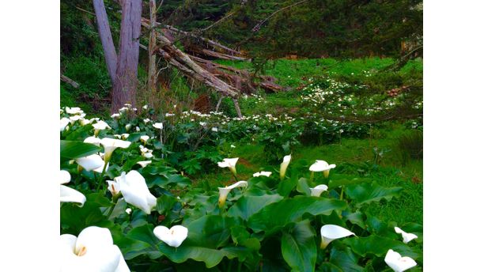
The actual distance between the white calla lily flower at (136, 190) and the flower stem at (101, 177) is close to 0.31 metres.
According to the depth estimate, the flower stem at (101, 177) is 2.36 metres from the camera.
